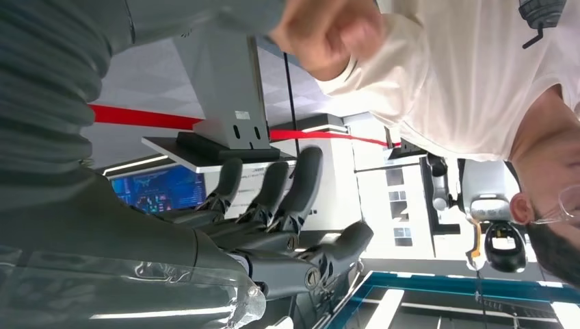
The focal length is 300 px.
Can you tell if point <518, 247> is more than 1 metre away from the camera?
Yes

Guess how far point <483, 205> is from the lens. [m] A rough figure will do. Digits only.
1.5

